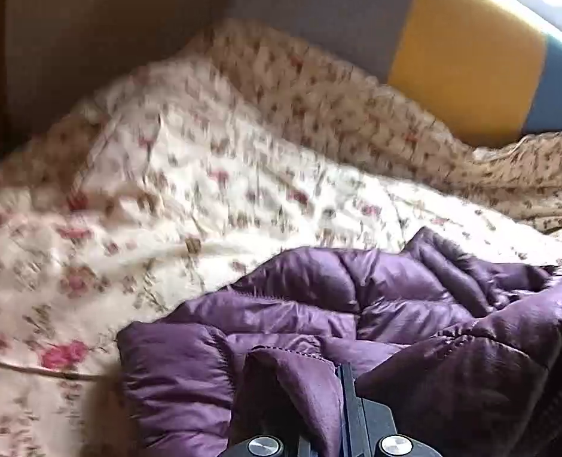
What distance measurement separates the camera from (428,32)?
2.217ft

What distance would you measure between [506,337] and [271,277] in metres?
0.139

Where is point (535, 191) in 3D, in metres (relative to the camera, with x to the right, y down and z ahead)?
(0.657, -0.122, 0.797)

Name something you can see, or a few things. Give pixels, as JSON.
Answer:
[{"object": "purple quilted jacket", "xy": [448, 338]}]

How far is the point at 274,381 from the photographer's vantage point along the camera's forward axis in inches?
3.78

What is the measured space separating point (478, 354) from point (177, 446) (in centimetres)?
11.9

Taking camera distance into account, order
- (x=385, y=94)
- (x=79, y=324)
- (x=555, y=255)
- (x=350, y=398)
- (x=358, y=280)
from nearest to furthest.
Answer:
(x=350, y=398) → (x=79, y=324) → (x=358, y=280) → (x=555, y=255) → (x=385, y=94)

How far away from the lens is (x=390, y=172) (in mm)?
781

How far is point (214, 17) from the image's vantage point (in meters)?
0.725

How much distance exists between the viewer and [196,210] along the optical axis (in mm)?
362

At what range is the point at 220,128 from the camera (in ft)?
1.611

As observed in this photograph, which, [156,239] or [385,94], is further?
[385,94]

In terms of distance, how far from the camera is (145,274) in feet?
0.713

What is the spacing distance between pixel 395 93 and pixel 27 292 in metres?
0.713

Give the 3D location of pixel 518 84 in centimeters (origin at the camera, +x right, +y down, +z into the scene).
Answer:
(55.4, -37.6, 71.3)

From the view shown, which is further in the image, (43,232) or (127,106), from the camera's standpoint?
(127,106)

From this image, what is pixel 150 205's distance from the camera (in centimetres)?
33.4

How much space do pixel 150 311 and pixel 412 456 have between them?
0.567 feet
